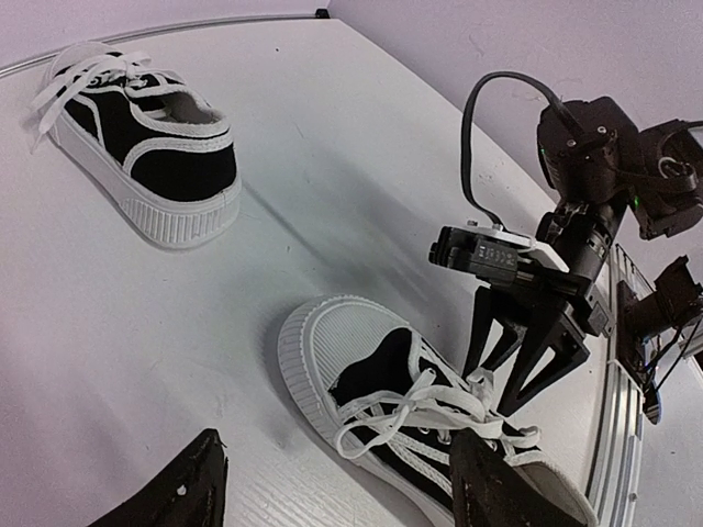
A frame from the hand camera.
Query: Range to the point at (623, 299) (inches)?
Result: 19.3 in
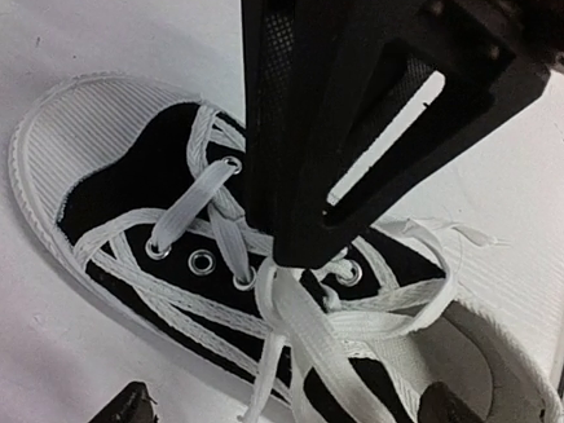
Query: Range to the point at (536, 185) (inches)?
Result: 11.0 in
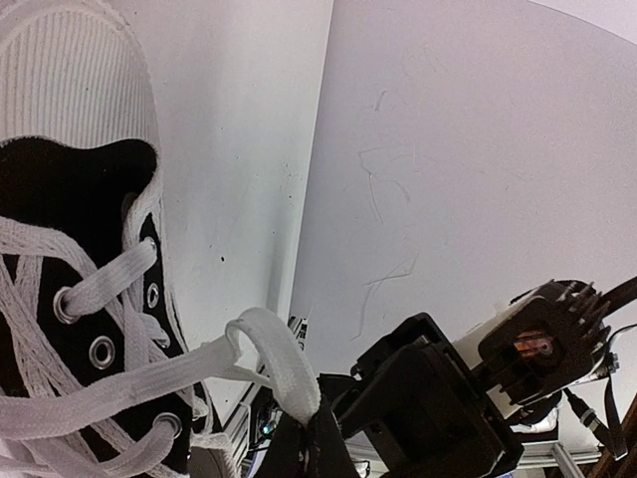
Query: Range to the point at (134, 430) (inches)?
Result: 2.8 in
